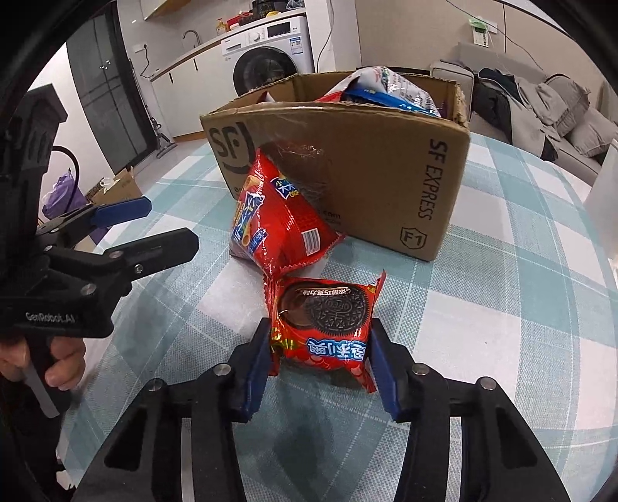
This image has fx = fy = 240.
estimated depth of the spot at pixel [247, 268] (cm):
19
the spot at pixel [494, 288] distance from lens (cm):
15
depth reading for the spot at pixel [209, 412] (cm):
5
the spot at pixel [277, 69] z distance from camera (cm):
120
